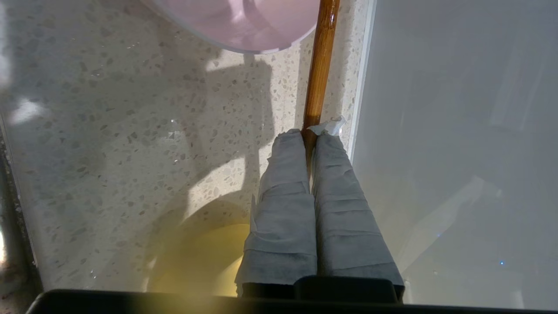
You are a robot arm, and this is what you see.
### Which object lies further away from the lens, the yellow-green bowl near 200,257 or the speckled counter near 130,130?
That would be the yellow-green bowl.

### From this vantage point, how far off is point 171,269?
Looks like 6.5 inches.

### Estimate how far from the lens point 216,184 is.
About 6.9 inches from the camera.

### Between the yellow-green bowl near 200,257 and point 227,183, what's the distance?
Looks like 1.9 inches.

### Who's closer to the camera, point 241,206 or point 188,253?
Point 188,253 sits closer.

### point 126,235 further than 7.6 inches from cam
Write 1 for yes and 0 for no.
0

### Estimate the camera's range to point 227,183.
I'd say 7.2 inches.

### What is the direct line distance between point 216,184 and the speckled counter near 130,130?
They're about 2.4 inches apart.

